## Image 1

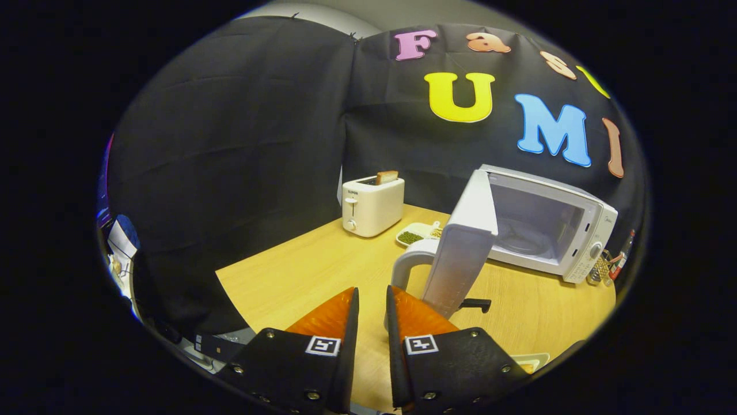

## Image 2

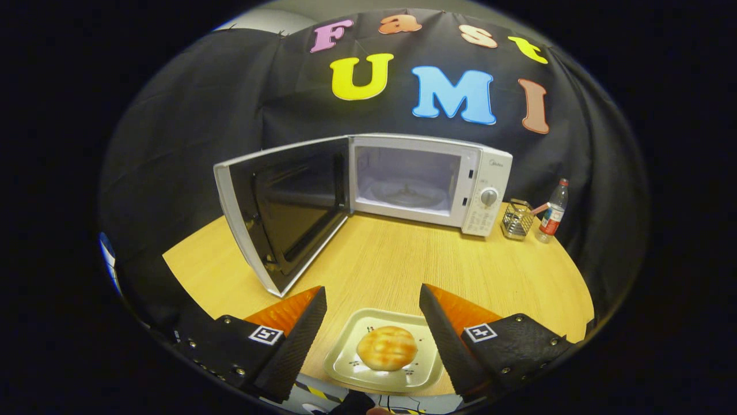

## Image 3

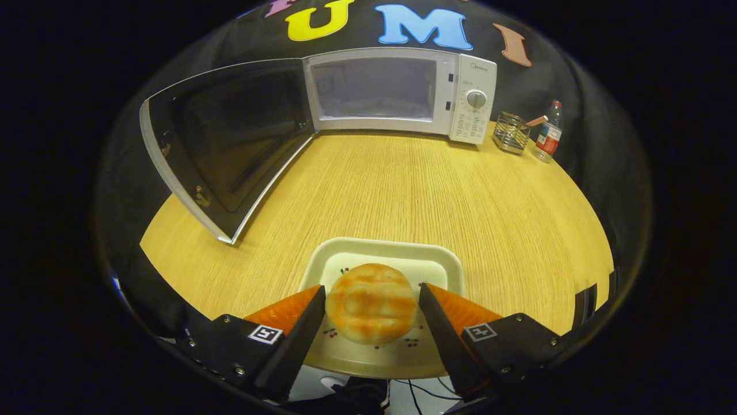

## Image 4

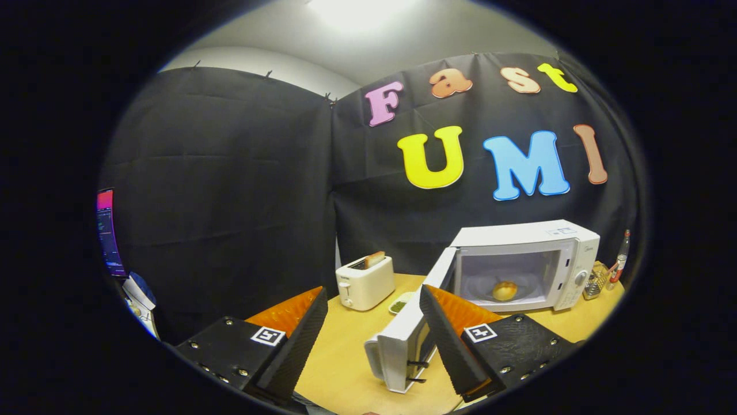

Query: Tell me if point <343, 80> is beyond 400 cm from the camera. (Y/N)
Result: N
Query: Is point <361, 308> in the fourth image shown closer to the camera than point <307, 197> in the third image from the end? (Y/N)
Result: N
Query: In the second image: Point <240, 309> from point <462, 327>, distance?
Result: around 32.9 cm
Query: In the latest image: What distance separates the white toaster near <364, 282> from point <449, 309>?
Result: around 42.8 cm
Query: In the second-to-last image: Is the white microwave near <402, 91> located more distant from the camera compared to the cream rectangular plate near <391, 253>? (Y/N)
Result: Y
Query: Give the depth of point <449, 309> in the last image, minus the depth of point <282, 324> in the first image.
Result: -13.2 cm
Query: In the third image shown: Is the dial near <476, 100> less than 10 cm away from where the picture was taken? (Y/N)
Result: N
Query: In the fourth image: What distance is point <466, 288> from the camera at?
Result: around 42.1 cm
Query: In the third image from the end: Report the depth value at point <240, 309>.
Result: around 21.9 cm
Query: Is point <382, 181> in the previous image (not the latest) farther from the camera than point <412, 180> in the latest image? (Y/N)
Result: N
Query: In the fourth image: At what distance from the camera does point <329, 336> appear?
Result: around 38.4 cm
